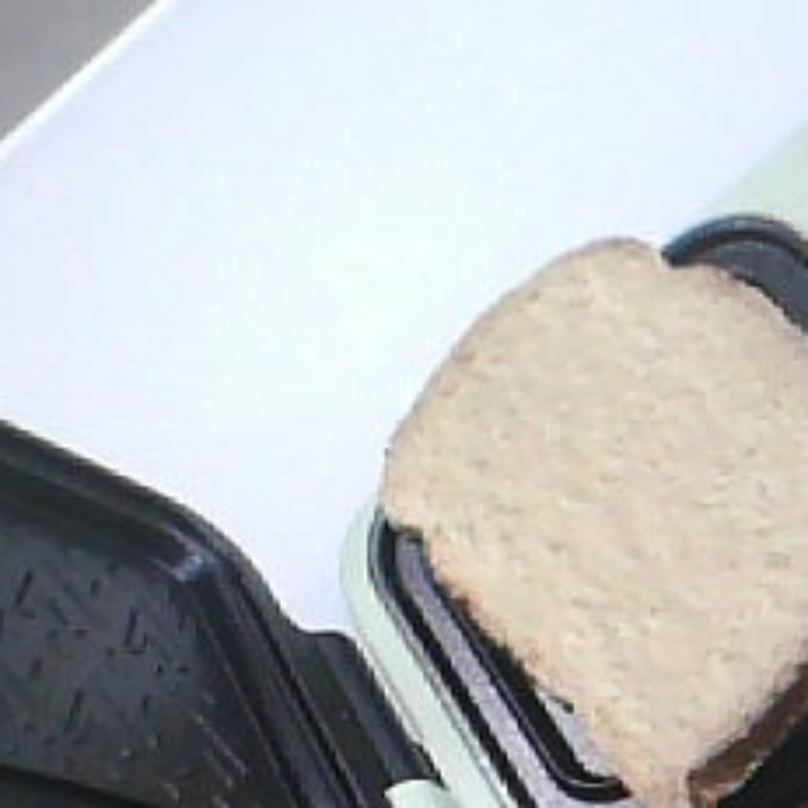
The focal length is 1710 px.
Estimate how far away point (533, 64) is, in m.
0.569
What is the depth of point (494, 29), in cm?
58.4
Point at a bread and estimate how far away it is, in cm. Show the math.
Pixel: (676, 512)
Edge pixels: (515, 656), (803, 337)
Span in pixels = sqrt((803 - 515)^2 + (656 - 337)^2) = 430 px
True span ≈ 9.6 cm
Depth = focal length * true span / span in pixels = 1710 * 9.6 / 430 = 38.2 cm
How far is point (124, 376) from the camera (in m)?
0.592
